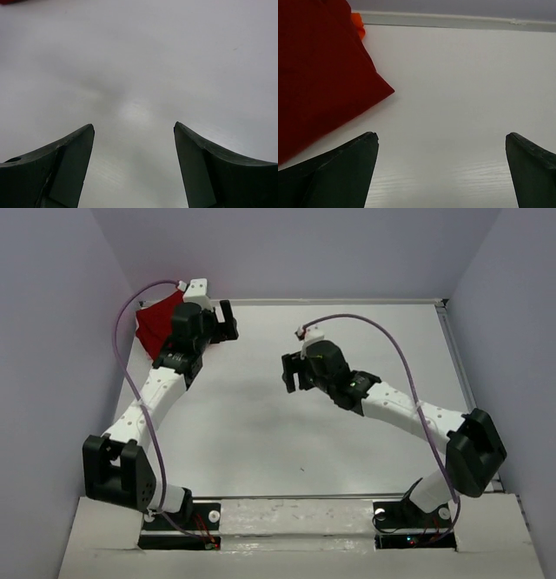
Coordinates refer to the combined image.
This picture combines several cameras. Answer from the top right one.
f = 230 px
The arm's lateral step to align the jaws with the dark crimson red cloth t-shirt at <309, 67> is 200 millimeters to the left.
Measured along the approach axis, the fingertips are short of the dark crimson red cloth t-shirt at <309, 67> by 177 millimeters.
